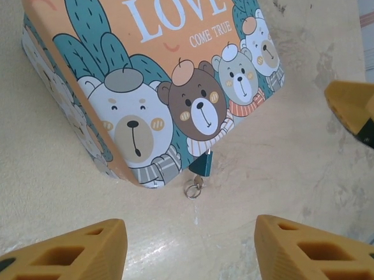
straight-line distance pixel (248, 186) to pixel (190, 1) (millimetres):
215
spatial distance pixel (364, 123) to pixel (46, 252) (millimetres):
288
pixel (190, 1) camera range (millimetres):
170
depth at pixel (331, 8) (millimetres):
474
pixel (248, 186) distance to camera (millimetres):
304
